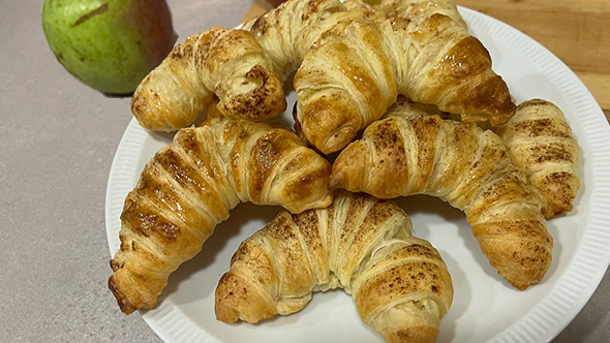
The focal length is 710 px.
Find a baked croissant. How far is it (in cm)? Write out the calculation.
Position in the image: (206, 197)
Opposite edges: (111, 263), (297, 137)
Apparent size = √((297 - 111)² + (263 - 137)²) = 225 px
Physical size ≈ 11.3 cm
Depth = focal length × physical size / apparent size = 710 × 11.3 / 225 = 35.7 cm
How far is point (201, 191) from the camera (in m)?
0.36
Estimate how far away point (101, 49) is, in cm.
45.2
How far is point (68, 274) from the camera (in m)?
0.45
